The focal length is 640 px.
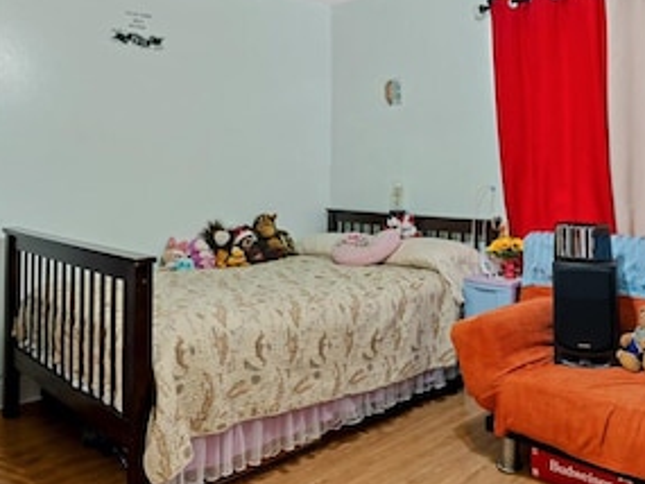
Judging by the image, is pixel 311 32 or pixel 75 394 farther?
pixel 311 32

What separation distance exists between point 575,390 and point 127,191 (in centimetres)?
255

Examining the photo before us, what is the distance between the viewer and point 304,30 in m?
4.33

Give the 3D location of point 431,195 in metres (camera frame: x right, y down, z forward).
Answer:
(0.68, -0.29, 3.84)

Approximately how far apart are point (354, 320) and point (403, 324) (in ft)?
1.05

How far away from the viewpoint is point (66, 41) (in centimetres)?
343

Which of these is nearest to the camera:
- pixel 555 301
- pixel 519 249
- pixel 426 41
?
pixel 555 301

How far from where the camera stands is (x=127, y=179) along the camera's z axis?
12.1 feet

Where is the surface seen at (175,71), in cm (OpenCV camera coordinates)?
(-81, -100, 378)

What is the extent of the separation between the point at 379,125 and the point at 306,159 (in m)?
0.59

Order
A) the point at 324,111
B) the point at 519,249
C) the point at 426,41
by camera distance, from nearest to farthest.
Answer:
the point at 519,249
the point at 426,41
the point at 324,111

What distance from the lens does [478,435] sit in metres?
2.83

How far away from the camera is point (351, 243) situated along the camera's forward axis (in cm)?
365

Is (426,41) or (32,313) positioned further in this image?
(426,41)

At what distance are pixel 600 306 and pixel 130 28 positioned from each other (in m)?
2.82

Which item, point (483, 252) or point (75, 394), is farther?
point (483, 252)

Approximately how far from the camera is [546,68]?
2964 mm

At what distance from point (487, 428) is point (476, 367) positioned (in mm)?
540

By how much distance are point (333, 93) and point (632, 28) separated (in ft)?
7.50

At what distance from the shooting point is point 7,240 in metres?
3.26

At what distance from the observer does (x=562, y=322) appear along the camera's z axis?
250cm

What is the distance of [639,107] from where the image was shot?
2630 mm

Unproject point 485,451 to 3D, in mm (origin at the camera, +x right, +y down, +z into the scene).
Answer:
(692, 857, 2676)
